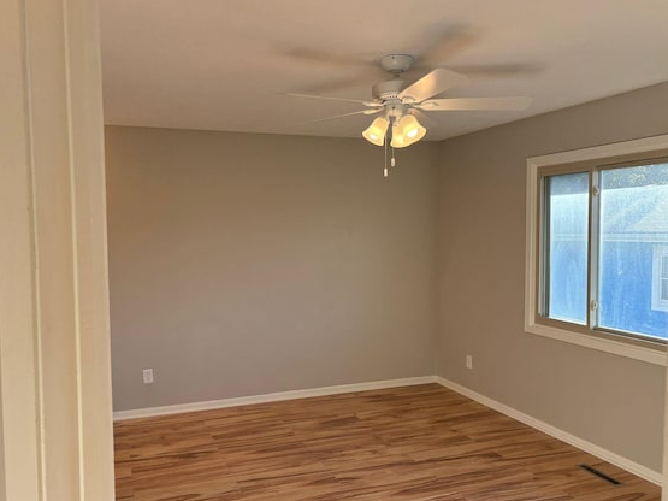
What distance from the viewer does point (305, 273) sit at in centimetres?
498

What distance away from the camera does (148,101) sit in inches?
139

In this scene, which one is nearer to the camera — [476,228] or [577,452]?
[577,452]

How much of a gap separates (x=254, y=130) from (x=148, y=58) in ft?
6.70

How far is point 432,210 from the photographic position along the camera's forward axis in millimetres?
5422

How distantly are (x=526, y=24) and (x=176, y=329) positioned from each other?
362 centimetres

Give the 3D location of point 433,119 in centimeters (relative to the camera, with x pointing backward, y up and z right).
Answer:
(-418, 103, 79)

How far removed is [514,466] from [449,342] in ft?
6.14

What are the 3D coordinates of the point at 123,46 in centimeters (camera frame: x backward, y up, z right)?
(-244, 95, -99)

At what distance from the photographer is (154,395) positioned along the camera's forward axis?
4.53 metres

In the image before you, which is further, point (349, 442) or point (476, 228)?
point (476, 228)

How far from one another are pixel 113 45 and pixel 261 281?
8.97 feet

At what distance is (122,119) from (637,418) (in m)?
4.27

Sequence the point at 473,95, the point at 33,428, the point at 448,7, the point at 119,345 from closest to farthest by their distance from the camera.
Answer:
the point at 33,428
the point at 448,7
the point at 473,95
the point at 119,345

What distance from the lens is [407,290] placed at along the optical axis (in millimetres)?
5352

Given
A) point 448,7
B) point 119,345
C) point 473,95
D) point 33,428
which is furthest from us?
point 119,345

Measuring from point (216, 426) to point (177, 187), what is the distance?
206 cm

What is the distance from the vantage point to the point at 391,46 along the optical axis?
8.18ft

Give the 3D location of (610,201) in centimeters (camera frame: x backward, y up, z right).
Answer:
(-368, 34, 192)

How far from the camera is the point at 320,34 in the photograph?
7.62 ft

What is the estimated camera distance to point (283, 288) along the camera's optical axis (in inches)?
193

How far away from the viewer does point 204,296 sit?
4.67m
